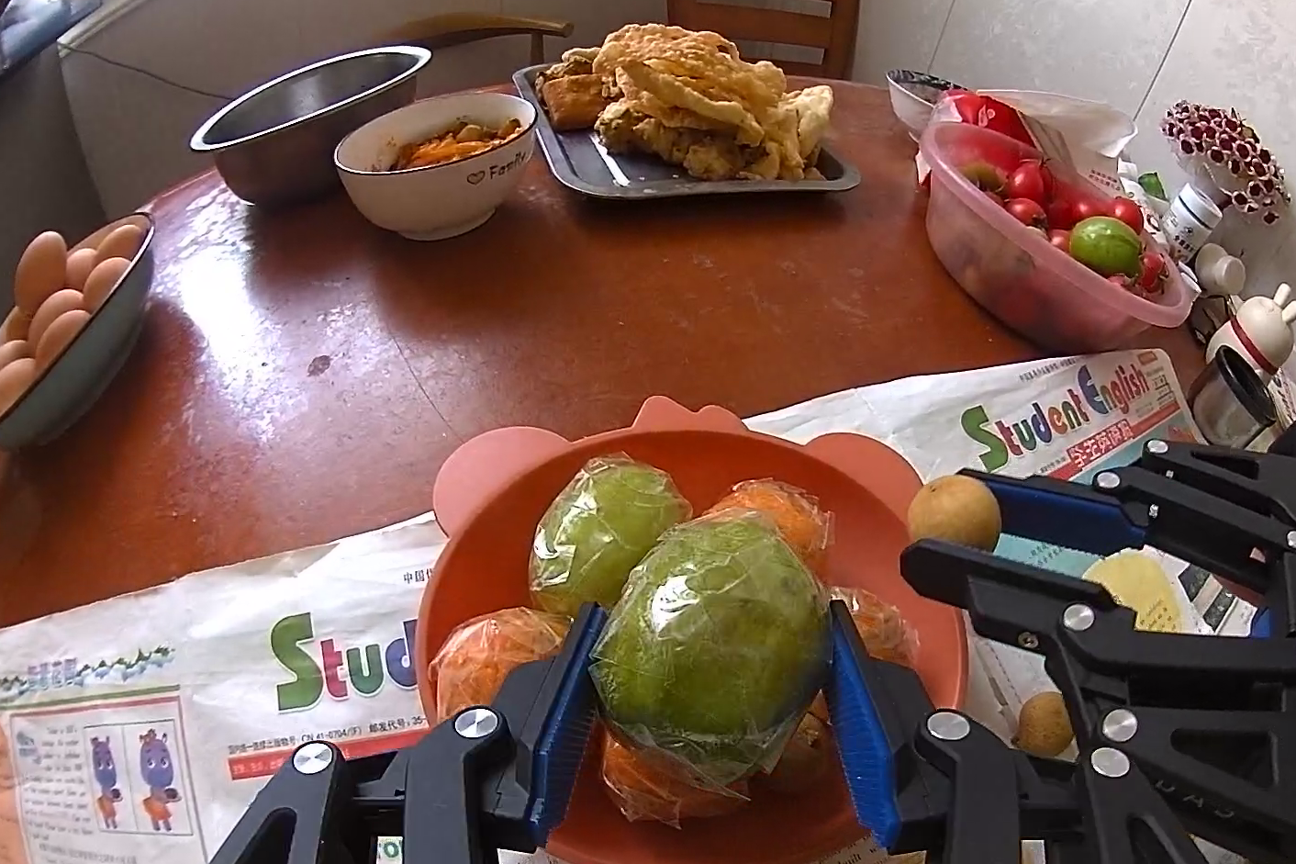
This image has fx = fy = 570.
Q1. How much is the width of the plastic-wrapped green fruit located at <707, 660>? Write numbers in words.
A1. four centimetres

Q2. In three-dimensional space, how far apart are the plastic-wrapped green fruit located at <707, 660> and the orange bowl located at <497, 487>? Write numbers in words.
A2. ten centimetres

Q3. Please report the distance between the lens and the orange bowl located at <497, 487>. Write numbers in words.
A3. sixteen centimetres

